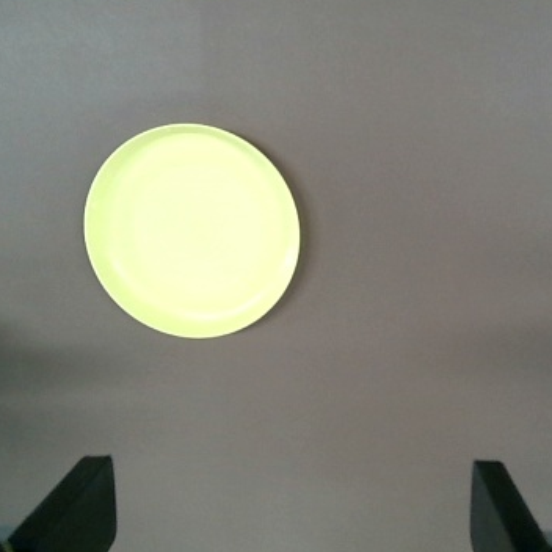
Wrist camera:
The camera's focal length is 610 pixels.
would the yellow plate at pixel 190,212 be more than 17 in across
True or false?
false
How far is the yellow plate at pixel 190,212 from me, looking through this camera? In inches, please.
20.7 in
